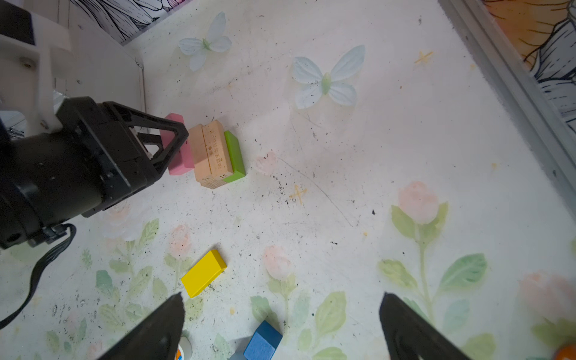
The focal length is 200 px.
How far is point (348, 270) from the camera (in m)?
0.242
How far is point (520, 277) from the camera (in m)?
0.199
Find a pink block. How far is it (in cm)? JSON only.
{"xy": [184, 166], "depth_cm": 23.8}
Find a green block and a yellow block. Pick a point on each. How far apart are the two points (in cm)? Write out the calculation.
Green block: at (232, 143), depth ≈ 29.2 cm
Yellow block: at (211, 265), depth ≈ 27.6 cm
Difference in the image plane ≈ 16.2 cm
Depth difference = 29.2 - 27.6 = 1.6 cm
Distance = sqrt(difference in the image plane^2 + depth difference^2) = sqrt(16.2^2 + 1.6^2) = 16.3 cm
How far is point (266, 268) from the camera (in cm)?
26.9
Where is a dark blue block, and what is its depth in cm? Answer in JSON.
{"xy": [261, 349], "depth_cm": 22.6}
